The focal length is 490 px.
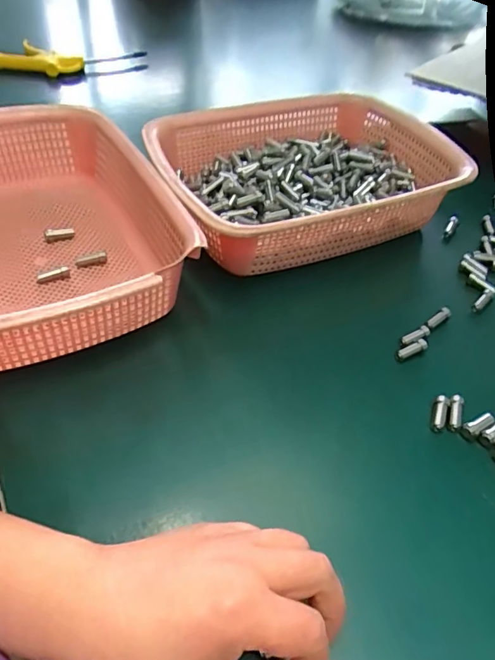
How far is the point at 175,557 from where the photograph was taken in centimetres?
22.8

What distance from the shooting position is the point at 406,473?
342 mm

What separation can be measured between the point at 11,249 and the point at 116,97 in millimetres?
514

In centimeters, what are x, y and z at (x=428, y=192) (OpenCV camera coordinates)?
(16.3, -12.4, 44.2)

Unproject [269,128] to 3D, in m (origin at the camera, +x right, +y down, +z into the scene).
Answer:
(0.025, -0.227, 0.554)

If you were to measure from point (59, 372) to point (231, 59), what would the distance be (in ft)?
2.847

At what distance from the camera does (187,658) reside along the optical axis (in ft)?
0.666

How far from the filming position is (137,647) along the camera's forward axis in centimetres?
20.3

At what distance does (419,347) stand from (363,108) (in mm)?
313

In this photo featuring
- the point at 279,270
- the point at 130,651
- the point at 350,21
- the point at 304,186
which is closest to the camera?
the point at 130,651

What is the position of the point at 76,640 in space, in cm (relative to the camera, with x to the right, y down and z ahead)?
(-7.2, 13.1, 20.7)

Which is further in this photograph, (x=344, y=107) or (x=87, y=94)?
(x=87, y=94)

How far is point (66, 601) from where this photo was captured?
0.211 m

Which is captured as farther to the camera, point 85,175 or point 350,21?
point 350,21

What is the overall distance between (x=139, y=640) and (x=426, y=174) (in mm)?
483

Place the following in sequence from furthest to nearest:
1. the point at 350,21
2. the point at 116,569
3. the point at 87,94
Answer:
the point at 350,21
the point at 87,94
the point at 116,569

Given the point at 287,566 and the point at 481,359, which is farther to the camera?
the point at 481,359

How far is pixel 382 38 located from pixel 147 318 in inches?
33.77

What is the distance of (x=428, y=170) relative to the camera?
0.510 meters

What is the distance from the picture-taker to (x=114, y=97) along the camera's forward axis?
86.8cm

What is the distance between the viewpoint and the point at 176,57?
0.934 meters

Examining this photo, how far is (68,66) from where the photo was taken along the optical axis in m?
0.762

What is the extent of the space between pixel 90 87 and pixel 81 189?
369 mm
